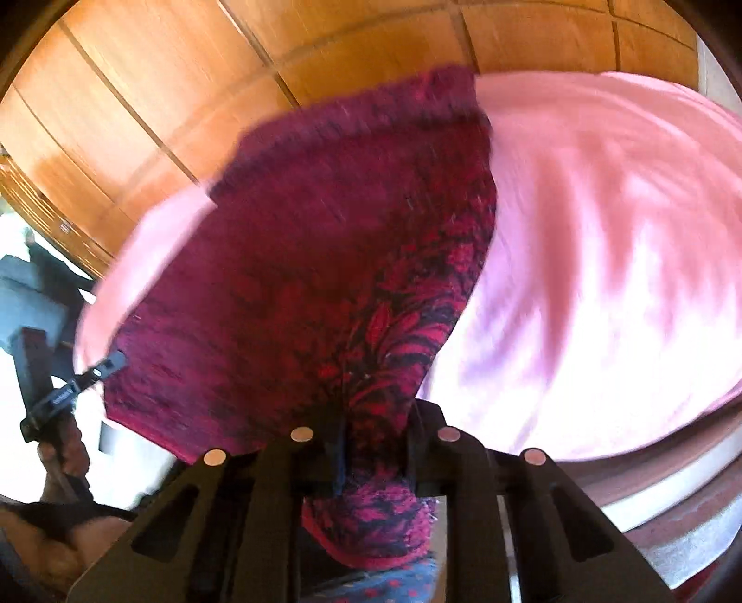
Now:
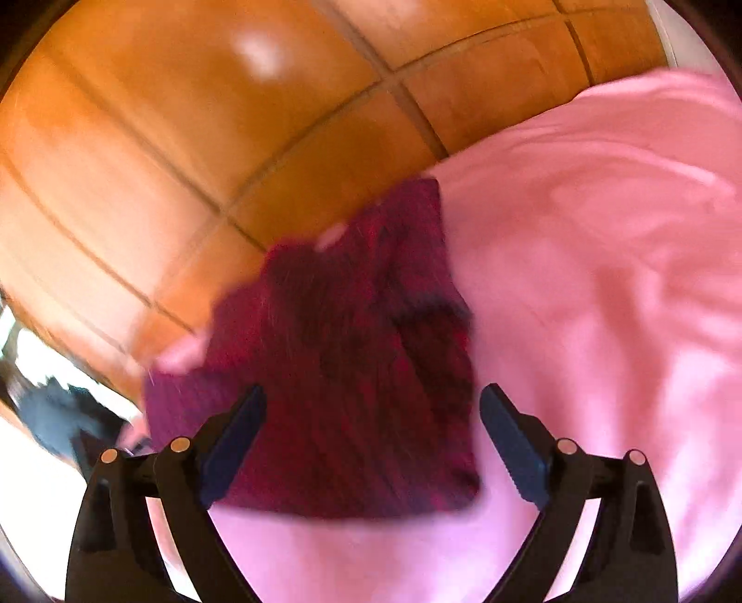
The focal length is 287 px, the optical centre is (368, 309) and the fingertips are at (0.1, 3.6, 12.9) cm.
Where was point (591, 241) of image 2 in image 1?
[582, 125]
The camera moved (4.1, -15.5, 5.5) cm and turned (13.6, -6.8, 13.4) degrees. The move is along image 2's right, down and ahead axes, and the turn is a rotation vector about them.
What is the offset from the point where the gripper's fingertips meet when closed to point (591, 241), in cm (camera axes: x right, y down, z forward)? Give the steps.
Match in image 1: (582, 125)
Lens distortion: too large to triangulate
Depth by eye ≈ 16.7 cm
Right of the camera ≈ 17.2 cm
Down from the camera ≈ -5.3 cm
Offset = (right, down, depth) - fingertips = (17.2, -5.3, 16.7) - (0.1, 3.6, 12.9) = (17.1, -8.9, 3.8) cm
Would the fingertips close on that exact spot? no
